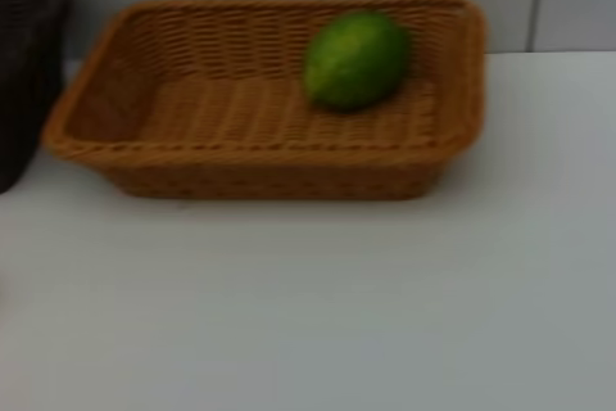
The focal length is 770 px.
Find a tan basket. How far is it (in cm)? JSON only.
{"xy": [208, 118], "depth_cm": 62.1}
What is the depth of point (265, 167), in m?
0.513
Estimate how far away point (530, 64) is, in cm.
64.8
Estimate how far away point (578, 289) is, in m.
0.477
